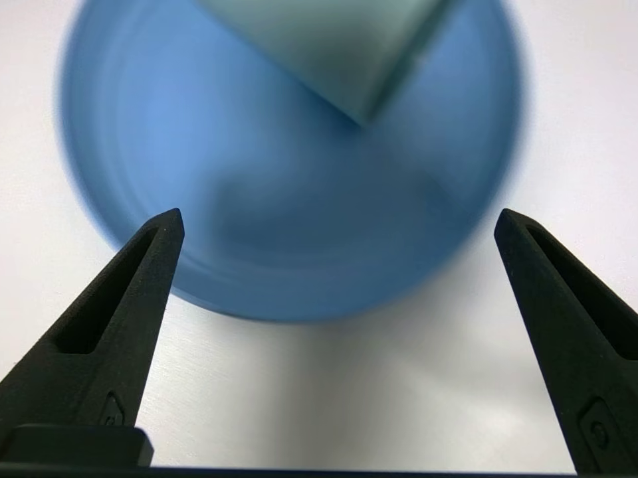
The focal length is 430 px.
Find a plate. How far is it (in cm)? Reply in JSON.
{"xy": [333, 206], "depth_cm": 20.0}
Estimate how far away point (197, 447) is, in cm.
19.0
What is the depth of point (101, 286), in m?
0.09
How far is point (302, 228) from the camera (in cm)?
19.9
